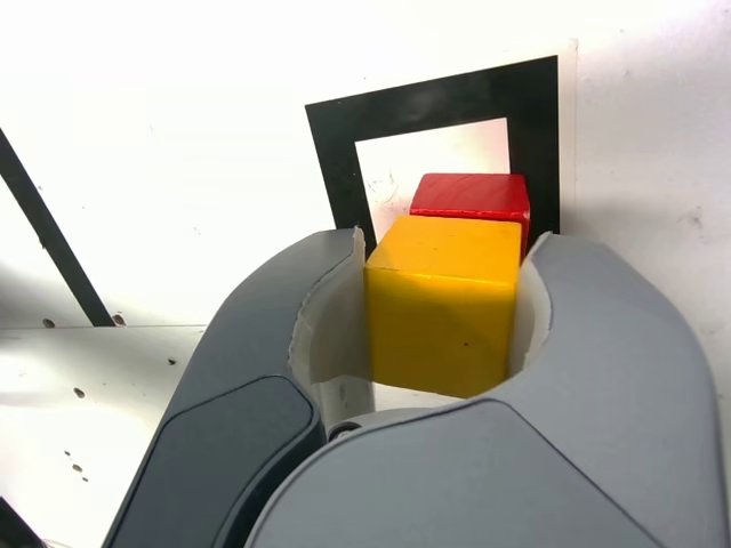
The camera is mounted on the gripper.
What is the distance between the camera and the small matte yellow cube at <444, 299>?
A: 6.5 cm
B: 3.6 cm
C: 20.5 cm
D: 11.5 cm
D
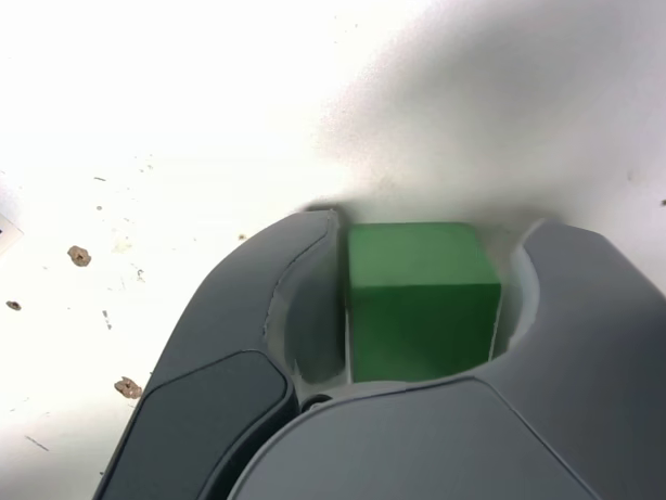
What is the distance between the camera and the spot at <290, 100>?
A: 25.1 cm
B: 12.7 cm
B
